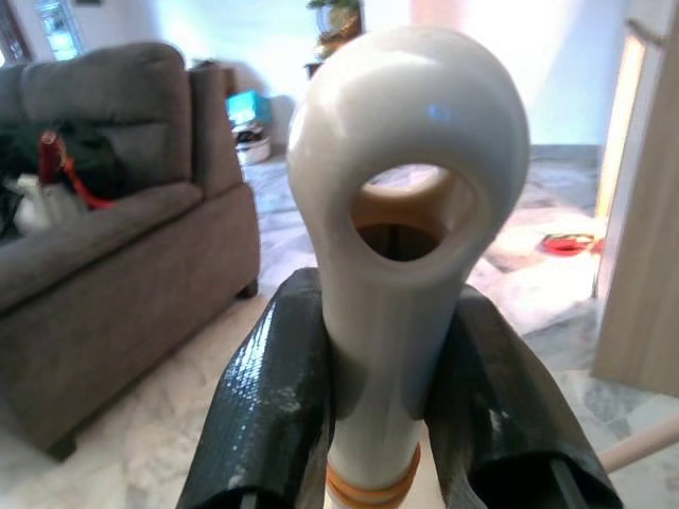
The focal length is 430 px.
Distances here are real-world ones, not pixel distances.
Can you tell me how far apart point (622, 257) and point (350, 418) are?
1052 millimetres

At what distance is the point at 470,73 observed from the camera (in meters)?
0.072

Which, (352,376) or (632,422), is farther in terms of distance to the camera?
(632,422)

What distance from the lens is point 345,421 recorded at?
0.259 ft

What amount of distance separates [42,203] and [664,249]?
150.8 centimetres

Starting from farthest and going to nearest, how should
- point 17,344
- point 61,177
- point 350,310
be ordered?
point 61,177 > point 17,344 > point 350,310

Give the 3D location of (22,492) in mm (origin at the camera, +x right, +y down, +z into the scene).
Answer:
(-770, 580, 1037)

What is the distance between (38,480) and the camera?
3.478ft

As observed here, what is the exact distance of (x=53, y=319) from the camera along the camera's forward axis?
931 millimetres

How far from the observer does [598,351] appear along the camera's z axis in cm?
106.6

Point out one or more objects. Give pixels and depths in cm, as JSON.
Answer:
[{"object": "broom handle", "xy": [408, 213], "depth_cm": 6.9}]

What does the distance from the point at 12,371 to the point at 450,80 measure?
44.05 inches

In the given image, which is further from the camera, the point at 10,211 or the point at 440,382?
the point at 10,211

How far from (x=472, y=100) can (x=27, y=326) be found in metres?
1.078

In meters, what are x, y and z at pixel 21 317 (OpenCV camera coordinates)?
(-0.658, 0.135, 0.879)

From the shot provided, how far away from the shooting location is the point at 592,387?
1.087 m

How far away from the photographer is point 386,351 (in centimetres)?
6.7

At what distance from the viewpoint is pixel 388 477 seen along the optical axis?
0.325 ft
